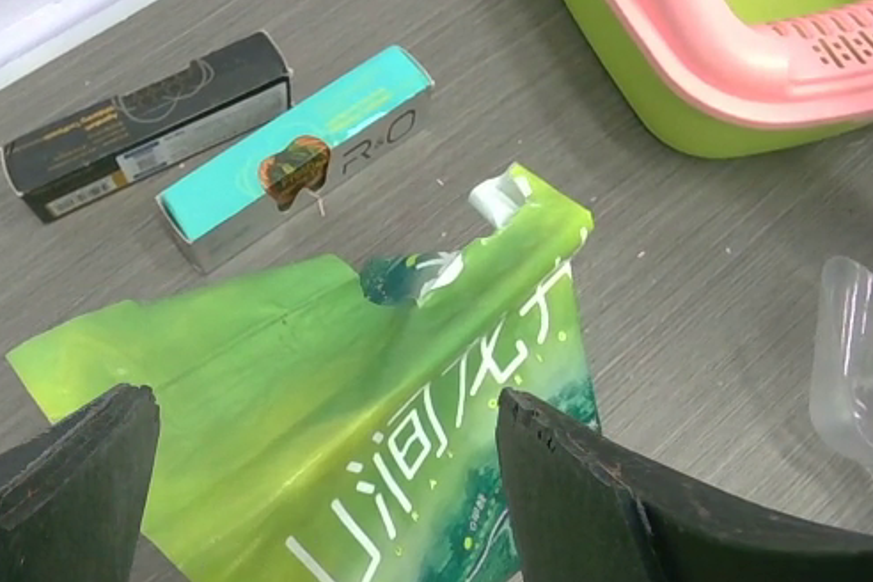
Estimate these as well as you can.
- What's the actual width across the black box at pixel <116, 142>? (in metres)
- 0.051 m
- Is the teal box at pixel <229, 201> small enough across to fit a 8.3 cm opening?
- yes
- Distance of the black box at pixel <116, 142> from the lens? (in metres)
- 0.430 m
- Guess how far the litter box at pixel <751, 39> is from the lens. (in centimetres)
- 38.1 cm
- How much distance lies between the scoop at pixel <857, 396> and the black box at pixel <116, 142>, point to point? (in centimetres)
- 47.6 cm
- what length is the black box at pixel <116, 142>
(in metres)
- 0.188 m
